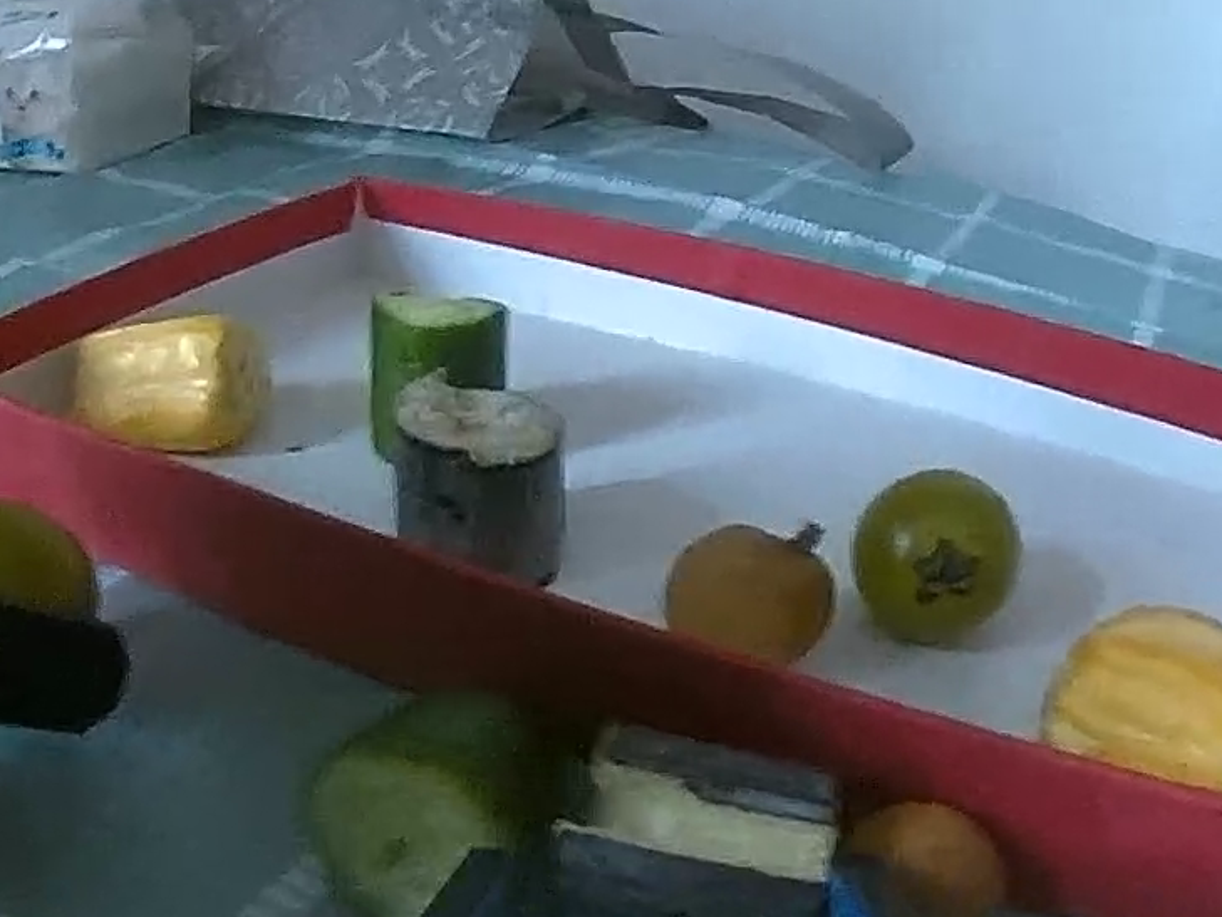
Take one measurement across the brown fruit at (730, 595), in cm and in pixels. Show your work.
Actual size: about 3.2 cm
Edge pixels: (664, 595), (833, 595)
Size in the image = 833 - 664 = 169 px
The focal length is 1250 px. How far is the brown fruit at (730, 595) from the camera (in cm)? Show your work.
Distance from the camera = focal length * actual size / size in the image = 1250 * 3.2 / 169 = 23.7 cm
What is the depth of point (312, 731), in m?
0.211
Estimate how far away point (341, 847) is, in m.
0.168
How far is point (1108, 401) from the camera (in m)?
0.338
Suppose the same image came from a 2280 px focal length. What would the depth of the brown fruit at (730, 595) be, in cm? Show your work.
Distance from the camera = focal length * actual size / size in the image = 2280 * 3.2 / 169 = 43.2 cm
